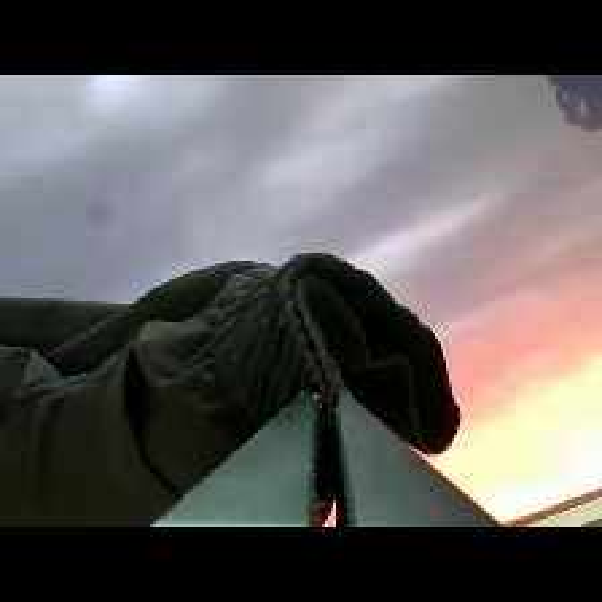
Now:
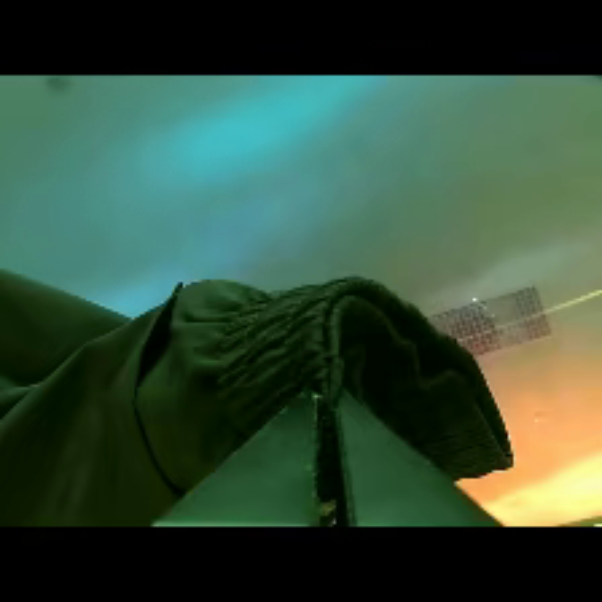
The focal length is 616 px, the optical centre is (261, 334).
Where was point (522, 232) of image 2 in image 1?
[511, 232]
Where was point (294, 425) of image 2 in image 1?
on the gripper
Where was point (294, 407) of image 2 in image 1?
on the gripper
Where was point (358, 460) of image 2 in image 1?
on the gripper
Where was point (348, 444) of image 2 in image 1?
on the gripper
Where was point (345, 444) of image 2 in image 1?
on the gripper
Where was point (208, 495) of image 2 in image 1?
on the gripper
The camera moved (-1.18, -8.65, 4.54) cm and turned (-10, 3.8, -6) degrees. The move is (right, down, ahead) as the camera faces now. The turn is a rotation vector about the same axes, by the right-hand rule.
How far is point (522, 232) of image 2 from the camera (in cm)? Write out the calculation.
Match in image 1: (511, 232)
Lens distortion: small
Corrected for the turn = (511, 232) rotated by (10, -3.8, 6) degrees = (489, 147)
Parallax in y = 147 − 232 = -85 px
Pixels from centre = 147 − 334 = -187 px
Depth = (focal length × move down − pixels from centre × move ahead) ÷ parallax = (616 × (-8.65) − (-187) × 4.54) ÷ (-85) = (-5328.4 − (-848.98)) ÷ (-85) = -4479.42 ÷ (-85) = 52.7 cm
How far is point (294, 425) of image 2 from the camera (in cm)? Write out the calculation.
Match in image 1: it moves with the camera, so can't triangulate
Estimated depth ≈ 13.8 cm
